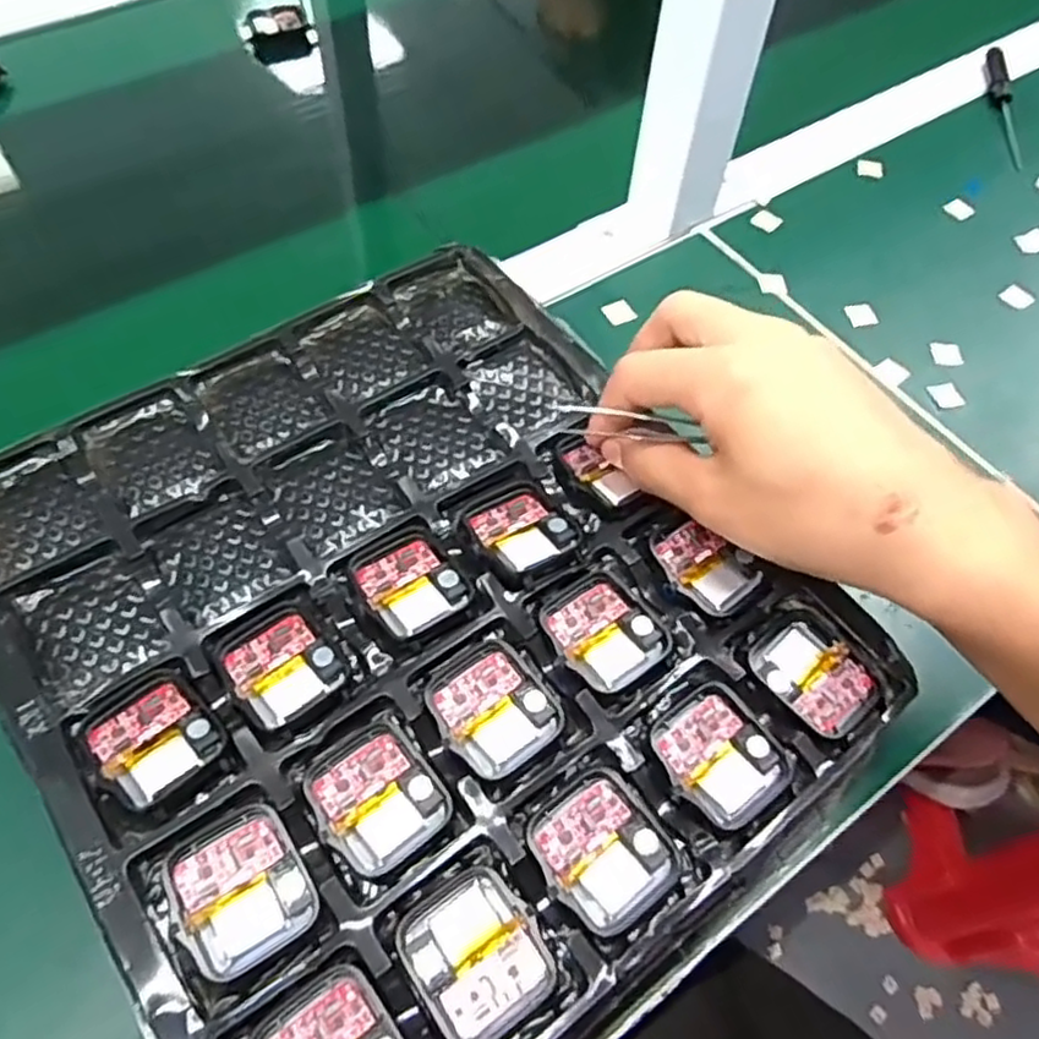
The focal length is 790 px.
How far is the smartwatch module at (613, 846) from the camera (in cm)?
24.7
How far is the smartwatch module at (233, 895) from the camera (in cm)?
23.7
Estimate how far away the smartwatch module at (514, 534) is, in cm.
30.8
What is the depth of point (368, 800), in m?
0.25
